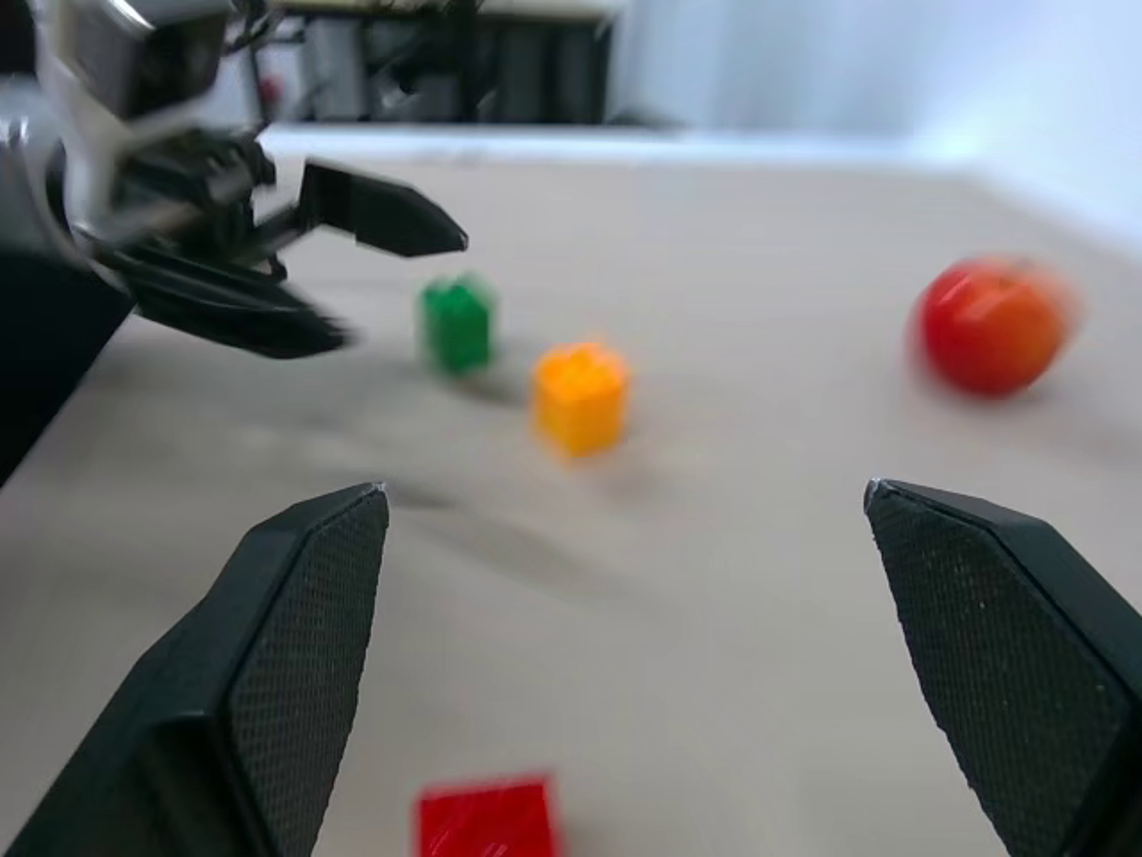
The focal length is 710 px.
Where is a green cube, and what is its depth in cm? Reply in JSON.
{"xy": [459, 322], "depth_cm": 36.1}
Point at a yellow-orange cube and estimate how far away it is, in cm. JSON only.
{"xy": [579, 395], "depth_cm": 31.5}
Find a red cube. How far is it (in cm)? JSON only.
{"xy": [488, 822], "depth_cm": 14.9}
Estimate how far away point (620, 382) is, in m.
0.321
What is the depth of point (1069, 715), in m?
0.063
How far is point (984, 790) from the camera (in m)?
0.076
